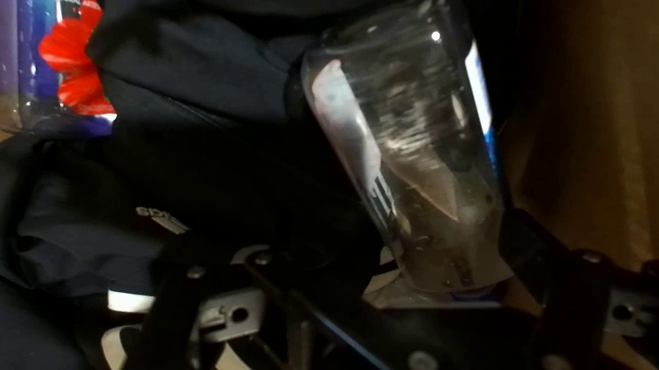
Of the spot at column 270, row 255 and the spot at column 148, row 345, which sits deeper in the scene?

the spot at column 270, row 255

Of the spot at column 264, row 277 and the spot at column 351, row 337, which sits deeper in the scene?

the spot at column 264, row 277

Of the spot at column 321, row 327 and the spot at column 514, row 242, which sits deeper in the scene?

the spot at column 514, row 242

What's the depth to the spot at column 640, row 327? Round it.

~11 centimetres

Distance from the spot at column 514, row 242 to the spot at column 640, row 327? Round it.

~5 centimetres

